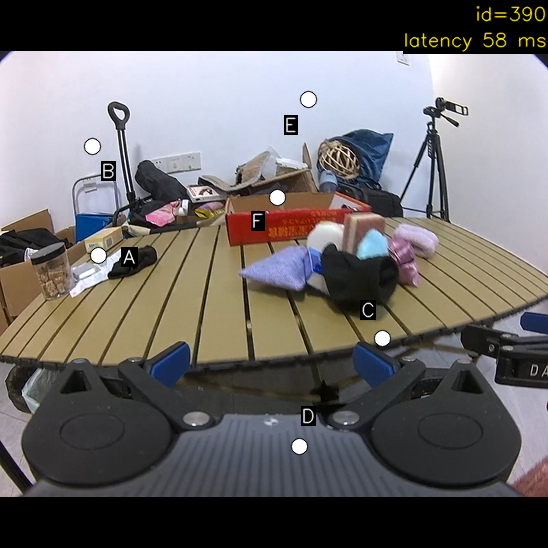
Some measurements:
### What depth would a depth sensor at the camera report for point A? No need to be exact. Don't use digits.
fifty-one centimetres

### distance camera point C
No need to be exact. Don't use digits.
twenty-six centimetres

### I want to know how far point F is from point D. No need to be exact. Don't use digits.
seventy-five centimetres

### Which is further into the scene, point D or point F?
point F

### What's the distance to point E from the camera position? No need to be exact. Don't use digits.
one hundred five centimetres

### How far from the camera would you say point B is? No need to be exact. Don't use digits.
ninety-seven centimetres

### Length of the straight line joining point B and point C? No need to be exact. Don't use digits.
one hundred fifty-two centimetres

